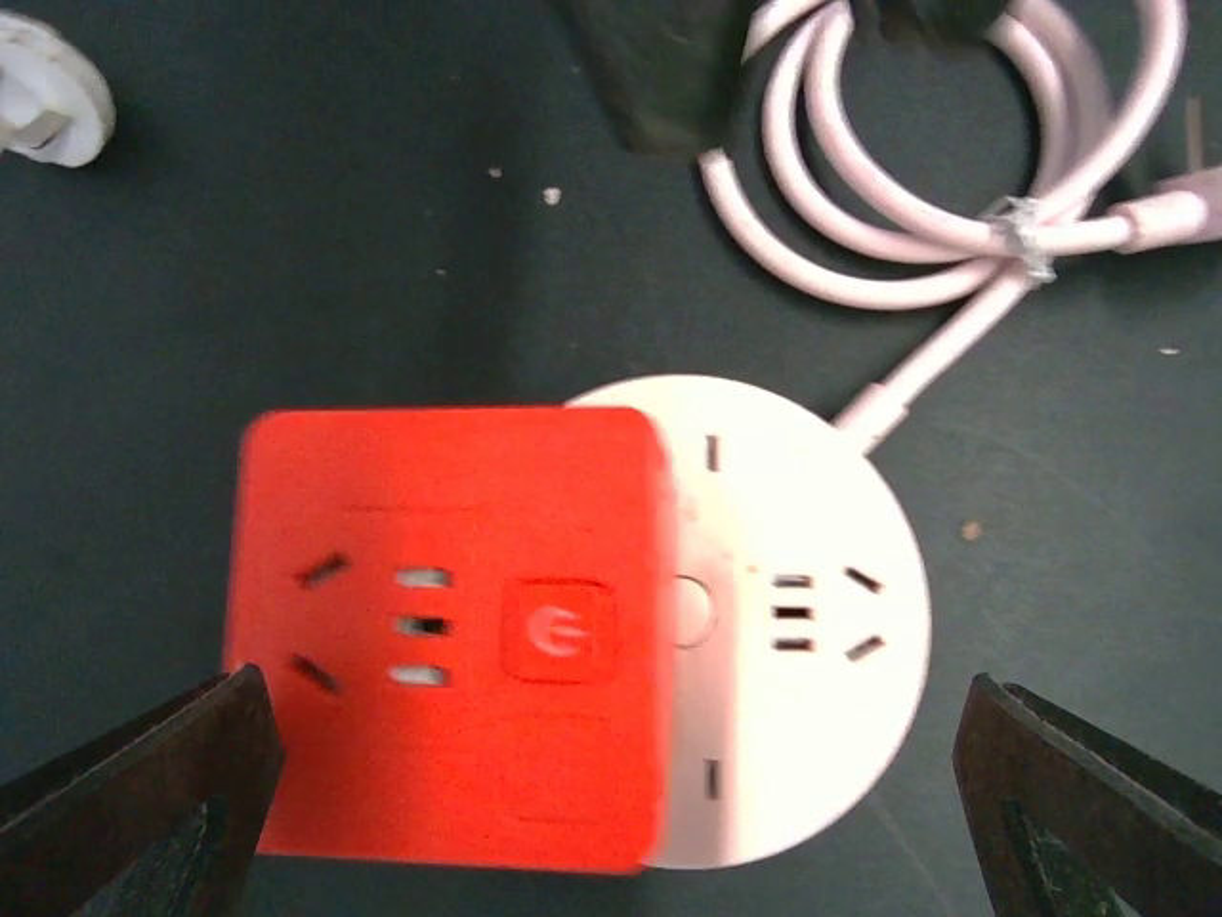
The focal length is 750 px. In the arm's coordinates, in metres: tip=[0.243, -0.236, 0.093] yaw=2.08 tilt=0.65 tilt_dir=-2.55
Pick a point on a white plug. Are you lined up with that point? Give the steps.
White plug: pixel (804, 593)
Going straight down, the gripper lands at: (617, 723)
Offset right in the picture ≈ 0.034 m
Offset up in the picture ≈ 0.019 m
Picture right, in the arm's axes = (cos(yaw), sin(yaw)) = (cos(2.08), sin(2.08)) = (-0.487, 0.873)
Picture up, in the arm's axes = (-sin(yaw), cos(yaw)) = (-0.873, -0.487)
Move = offset right × picture right + offset up × picture up = 0.034 × (-0.487, 0.873) + 0.019 × (-0.873, -0.487) = (-0.033, 0.020) m
Target = tip + move = (0.243, -0.236) + (-0.033, 0.020) = (0.210, -0.216) m
Distance to move = √((-0.033)² + 0.020²) = 0.039 m
Lined up (within 0.02 m)? 0.039 ≥ 0.02, so no
